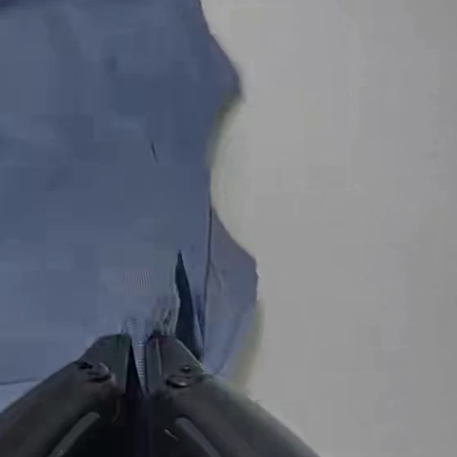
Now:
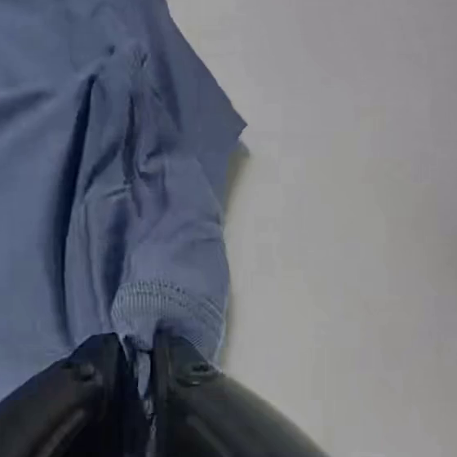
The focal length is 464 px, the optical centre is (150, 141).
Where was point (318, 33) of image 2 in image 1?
[342, 127]
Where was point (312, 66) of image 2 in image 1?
[337, 155]
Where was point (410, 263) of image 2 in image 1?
[413, 309]
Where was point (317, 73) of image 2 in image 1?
[340, 161]
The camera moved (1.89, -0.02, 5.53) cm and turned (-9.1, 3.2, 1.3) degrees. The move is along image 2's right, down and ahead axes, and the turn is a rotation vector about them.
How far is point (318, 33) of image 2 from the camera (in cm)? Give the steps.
Match in image 1: (342, 127)
Lens distortion: too large to triangulate
Estimated depth ~ 23.7 cm
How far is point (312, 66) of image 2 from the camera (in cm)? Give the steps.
Match in image 1: (337, 155)
Lens distortion: too large to triangulate
Estimated depth ~ 22.1 cm
